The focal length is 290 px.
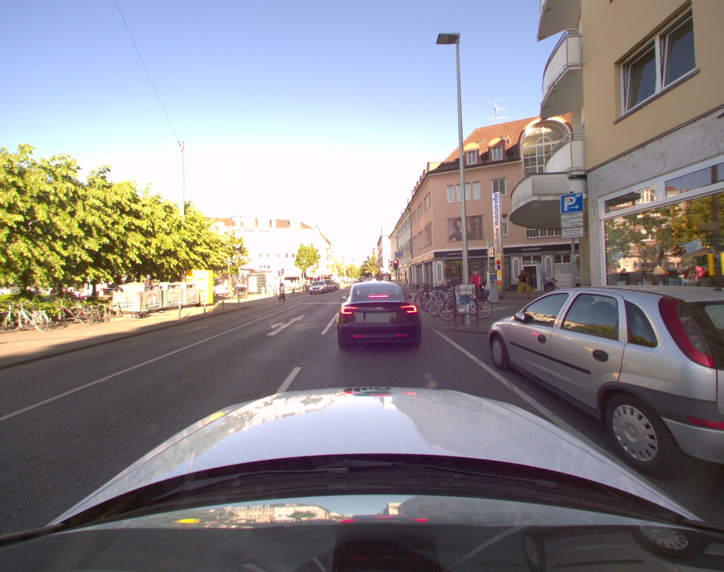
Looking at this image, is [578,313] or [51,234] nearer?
[578,313]

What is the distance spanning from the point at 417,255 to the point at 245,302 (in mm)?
20867

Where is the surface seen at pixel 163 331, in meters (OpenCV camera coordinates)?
(-7.19, 1.60, 10.61)

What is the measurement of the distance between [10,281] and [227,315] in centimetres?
733

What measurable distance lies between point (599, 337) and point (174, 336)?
1044 cm

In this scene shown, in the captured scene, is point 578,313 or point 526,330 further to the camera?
point 526,330

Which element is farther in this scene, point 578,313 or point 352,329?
point 352,329

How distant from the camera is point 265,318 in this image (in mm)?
12206

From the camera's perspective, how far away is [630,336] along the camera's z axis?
95.9 inches

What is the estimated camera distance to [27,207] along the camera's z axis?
10.1m

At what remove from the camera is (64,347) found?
792cm

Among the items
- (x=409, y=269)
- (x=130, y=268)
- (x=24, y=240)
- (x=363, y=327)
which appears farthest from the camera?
(x=409, y=269)

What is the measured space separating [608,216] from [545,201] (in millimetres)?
1721

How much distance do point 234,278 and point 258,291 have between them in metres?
6.31

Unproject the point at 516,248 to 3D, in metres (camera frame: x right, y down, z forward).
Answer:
(13.22, -3.21, 24.62)

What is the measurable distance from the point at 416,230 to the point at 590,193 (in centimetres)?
2779

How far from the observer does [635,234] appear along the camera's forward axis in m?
8.12

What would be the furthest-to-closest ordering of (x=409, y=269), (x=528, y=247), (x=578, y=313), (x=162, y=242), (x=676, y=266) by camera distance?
(x=409, y=269), (x=528, y=247), (x=162, y=242), (x=676, y=266), (x=578, y=313)

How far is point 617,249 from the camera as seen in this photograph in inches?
317

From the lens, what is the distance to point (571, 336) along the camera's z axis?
305cm

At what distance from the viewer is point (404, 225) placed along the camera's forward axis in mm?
46117

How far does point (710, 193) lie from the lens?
18.5 ft

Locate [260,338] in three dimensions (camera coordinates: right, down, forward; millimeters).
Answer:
(-2692, 1363, 7790)
